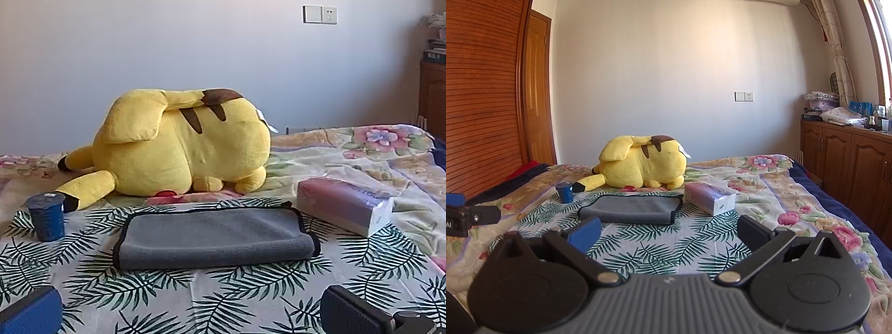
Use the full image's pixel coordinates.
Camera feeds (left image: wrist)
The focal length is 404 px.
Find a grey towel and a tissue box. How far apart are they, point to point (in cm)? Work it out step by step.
Grey towel: pixel (216, 239), depth ≈ 60.6 cm
Tissue box: pixel (344, 204), depth ≈ 63.3 cm
Offset across the image ≈ 22.1 cm
Depth offset = 63.3 − 60.6 = 2.7 cm
Total distance = √(offset across the image² + depth offset²) = √(22.1² + 2.7²) = 22.3 cm
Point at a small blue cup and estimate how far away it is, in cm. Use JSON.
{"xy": [47, 218], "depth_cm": 62.3}
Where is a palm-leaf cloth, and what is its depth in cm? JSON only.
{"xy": [190, 319], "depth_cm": 45.3}
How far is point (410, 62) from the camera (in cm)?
180.0
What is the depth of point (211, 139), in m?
0.845
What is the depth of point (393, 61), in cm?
180.0
